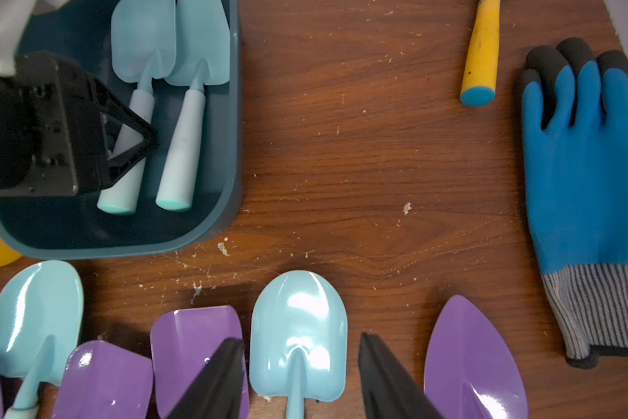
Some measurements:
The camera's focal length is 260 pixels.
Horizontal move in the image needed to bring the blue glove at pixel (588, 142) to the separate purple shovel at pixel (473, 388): left.
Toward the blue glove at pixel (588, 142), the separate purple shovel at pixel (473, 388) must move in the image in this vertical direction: up.
